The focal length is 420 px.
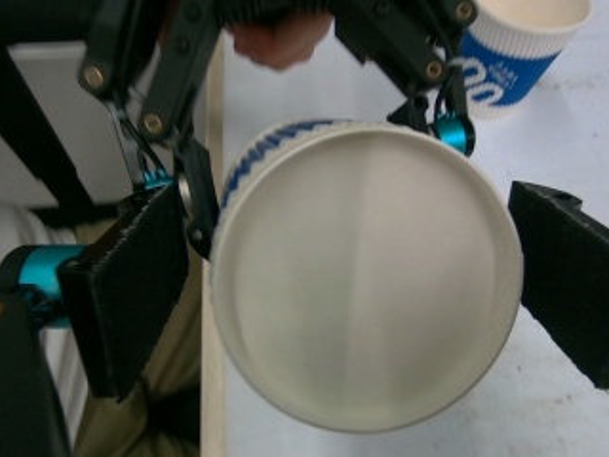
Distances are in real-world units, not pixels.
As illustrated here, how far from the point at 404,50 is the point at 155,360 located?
36.0 cm

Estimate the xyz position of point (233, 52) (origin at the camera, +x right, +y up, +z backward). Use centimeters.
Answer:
(-6.8, 16.8, -39.4)

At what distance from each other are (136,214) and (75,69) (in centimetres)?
156.1

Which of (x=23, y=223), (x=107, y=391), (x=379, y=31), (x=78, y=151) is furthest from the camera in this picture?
(x=78, y=151)

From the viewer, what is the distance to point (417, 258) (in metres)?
0.086

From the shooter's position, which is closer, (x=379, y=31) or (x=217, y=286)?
(x=217, y=286)

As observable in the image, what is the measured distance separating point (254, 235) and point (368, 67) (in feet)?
1.113

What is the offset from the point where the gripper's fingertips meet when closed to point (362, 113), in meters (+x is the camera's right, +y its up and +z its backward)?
(0.039, 0.105, -0.241)

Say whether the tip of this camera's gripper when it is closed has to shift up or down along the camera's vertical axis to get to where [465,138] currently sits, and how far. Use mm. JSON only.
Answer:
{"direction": "up", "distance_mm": 37}

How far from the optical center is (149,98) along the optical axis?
127mm

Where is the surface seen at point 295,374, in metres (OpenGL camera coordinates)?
(-0.002, -0.032, -0.090)

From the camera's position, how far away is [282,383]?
91 mm

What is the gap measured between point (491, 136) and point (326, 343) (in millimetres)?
308

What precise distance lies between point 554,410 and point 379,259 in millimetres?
227

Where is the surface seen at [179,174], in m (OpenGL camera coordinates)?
(-0.039, 0.017, -0.131)

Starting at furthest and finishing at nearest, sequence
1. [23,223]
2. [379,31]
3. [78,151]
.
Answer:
[78,151] > [23,223] > [379,31]

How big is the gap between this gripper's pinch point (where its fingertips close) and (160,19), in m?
0.102

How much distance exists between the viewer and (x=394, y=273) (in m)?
0.087

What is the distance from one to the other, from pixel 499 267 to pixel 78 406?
346 millimetres

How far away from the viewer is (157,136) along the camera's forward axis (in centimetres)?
12.8

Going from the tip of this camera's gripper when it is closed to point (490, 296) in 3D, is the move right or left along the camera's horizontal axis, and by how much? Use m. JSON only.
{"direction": "right", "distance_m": 0.029}

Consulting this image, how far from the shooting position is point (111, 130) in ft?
4.095

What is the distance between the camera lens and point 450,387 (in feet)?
0.294

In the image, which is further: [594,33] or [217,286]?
[594,33]

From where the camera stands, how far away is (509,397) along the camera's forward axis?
0.245 meters

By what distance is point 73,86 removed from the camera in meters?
1.333

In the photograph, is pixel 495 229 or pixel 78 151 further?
pixel 78 151
